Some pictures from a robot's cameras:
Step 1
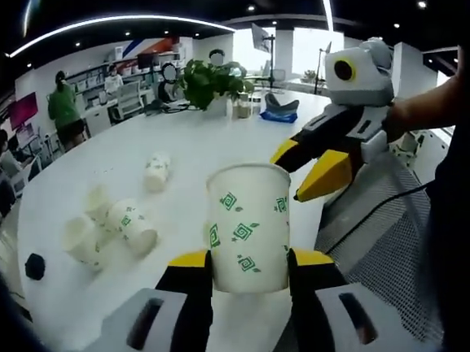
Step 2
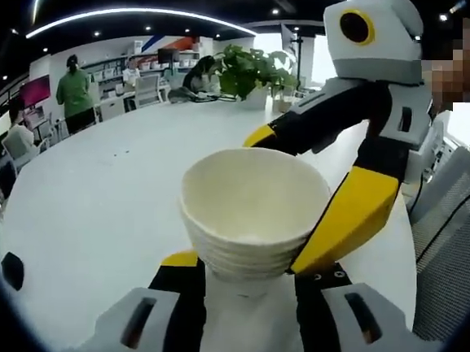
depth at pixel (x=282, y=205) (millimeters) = 100
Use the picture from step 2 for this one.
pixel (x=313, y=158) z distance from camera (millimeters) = 339
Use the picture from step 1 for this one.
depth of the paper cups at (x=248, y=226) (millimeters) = 96
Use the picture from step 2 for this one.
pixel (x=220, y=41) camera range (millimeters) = 5409
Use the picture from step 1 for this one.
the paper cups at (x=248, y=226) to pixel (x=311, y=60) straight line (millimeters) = 5751
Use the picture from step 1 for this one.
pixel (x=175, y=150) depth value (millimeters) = 552
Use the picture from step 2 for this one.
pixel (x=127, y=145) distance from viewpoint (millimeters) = 406
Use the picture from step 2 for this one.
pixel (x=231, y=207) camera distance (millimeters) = 105
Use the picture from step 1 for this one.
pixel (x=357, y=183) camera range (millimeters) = 264
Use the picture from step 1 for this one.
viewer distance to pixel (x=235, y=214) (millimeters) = 101
